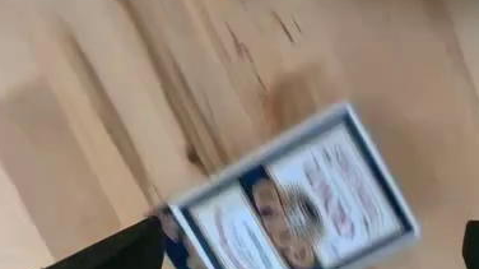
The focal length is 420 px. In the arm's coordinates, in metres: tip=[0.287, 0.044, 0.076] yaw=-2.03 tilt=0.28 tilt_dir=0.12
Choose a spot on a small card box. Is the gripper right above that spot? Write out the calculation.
Small card box: pixel (287, 210)
Going straight down, the gripper lands at: (326, 194)
Offset right in the picture: about -0.017 m
Offset up in the picture: about -0.007 m
Picture right, in the arm's axes = (cos(yaw), sin(yaw)) = (cos(-2.03), sin(-2.03)) = (-0.443, -0.896)
Picture up, in the arm's axes = (-sin(yaw), cos(yaw)) = (0.896, -0.443)
Move = offset right * picture right + offset up * picture up = -0.017 * (-0.443, -0.896) + (-0.007) * (0.896, -0.443) = (0.001, 0.018) m
New position = tip + move = (0.287, 0.044) + (0.001, 0.018) = (0.288, 0.062) m
Length of the move = sqrt(0.001^2 + 0.018^2) = 0.018 m
Lined up (within 0.02 m)? 0.018 < 0.02, so yes
